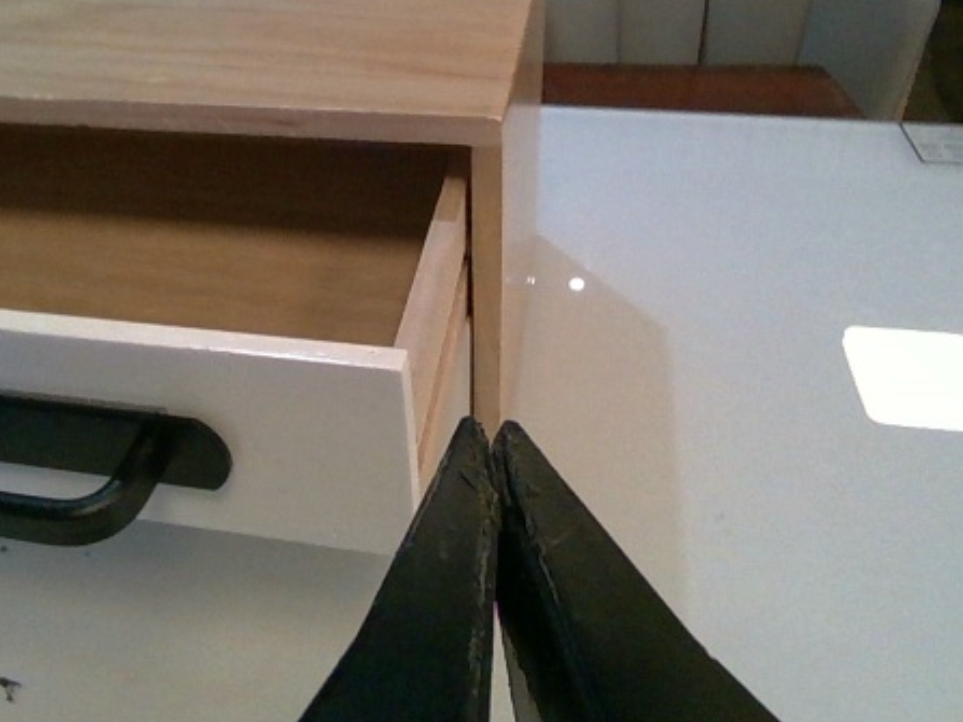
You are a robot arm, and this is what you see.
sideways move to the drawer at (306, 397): 3.7 cm to the left.
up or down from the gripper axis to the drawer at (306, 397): Down.
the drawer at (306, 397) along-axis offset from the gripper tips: 10.1 cm.
